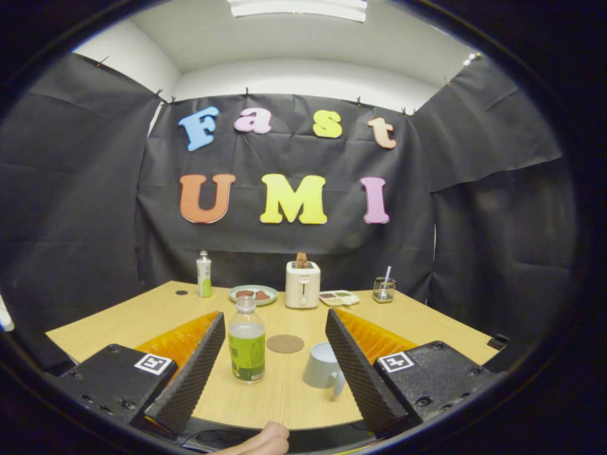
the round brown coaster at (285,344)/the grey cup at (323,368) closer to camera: the grey cup
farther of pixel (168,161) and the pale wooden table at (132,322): pixel (168,161)
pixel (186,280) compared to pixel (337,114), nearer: pixel (186,280)
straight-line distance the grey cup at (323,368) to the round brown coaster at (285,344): 20.4cm
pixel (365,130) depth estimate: 115.8cm
